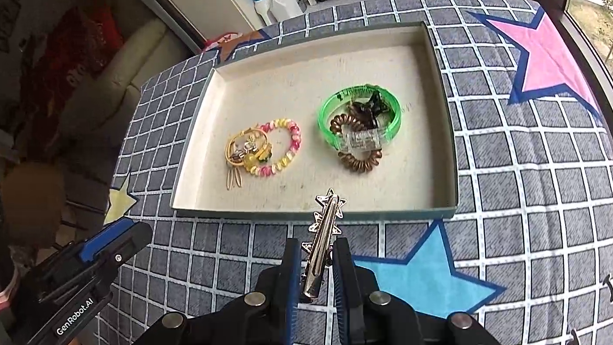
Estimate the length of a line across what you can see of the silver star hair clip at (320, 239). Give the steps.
True size ≈ 5.6 cm
Opposite edges: (301, 303), (334, 193)
Size in pixels = √((334 − 301)² + (303 − 193)²) = 115 px
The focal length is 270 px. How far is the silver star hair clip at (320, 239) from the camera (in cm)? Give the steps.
Distance = focal length × true size / size in pixels = 270 × 5.6 / 115 = 13.1 cm
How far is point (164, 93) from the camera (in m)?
0.441
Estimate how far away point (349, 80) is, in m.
0.284
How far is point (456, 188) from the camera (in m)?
0.180
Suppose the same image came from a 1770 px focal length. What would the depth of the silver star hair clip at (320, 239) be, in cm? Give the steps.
Distance = focal length × true size / size in pixels = 1770 × 5.6 / 115 = 86.2 cm
